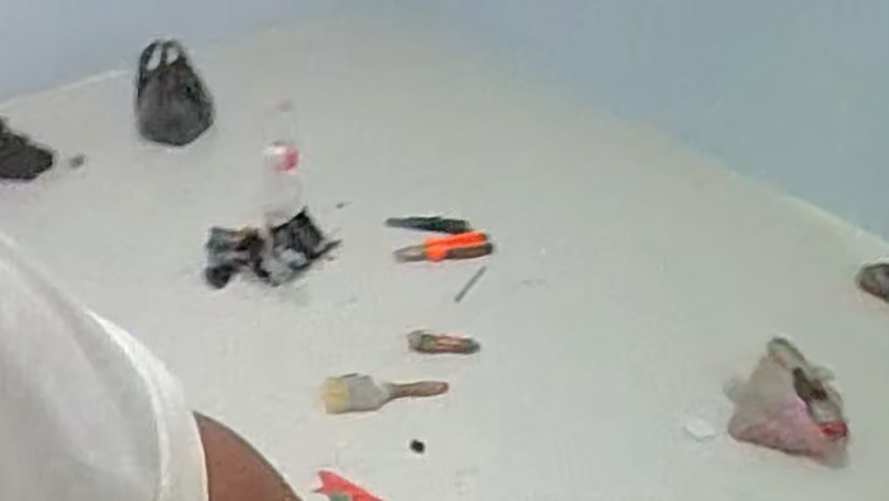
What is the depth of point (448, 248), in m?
1.841
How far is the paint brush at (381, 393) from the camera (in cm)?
153.3
